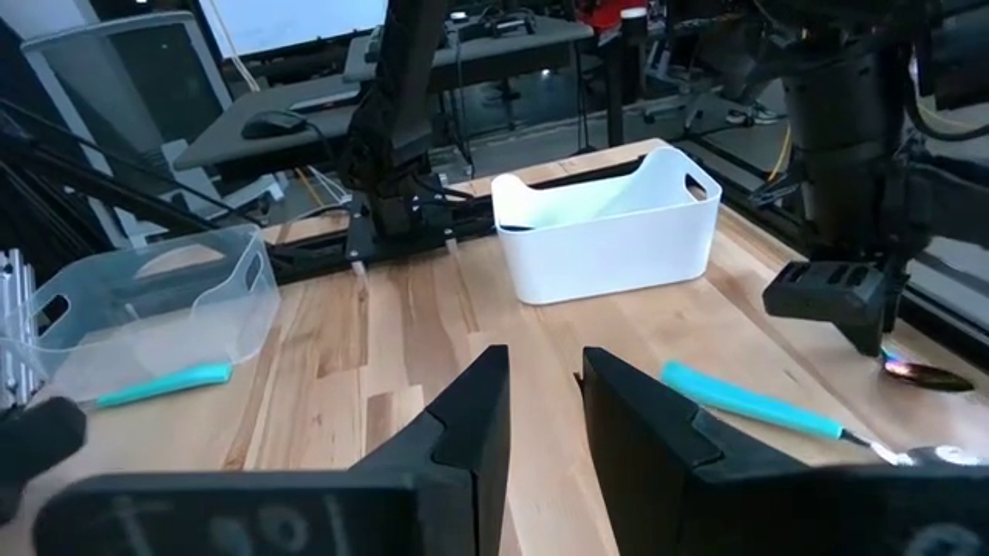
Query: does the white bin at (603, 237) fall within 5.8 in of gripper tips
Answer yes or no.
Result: No.
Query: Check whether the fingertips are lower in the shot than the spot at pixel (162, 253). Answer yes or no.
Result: Yes.
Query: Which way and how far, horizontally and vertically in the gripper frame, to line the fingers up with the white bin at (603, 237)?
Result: Right: 2.8 in and down: 2.4 in.
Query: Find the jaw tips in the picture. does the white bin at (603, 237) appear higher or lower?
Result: Higher.
